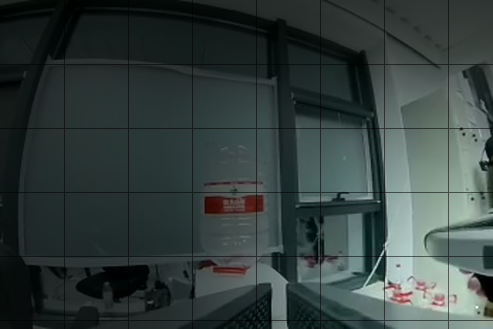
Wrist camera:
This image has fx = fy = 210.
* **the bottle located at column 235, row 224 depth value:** 0.647 m
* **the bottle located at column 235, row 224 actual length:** 0.394 m
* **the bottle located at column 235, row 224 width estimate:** 0.205 m
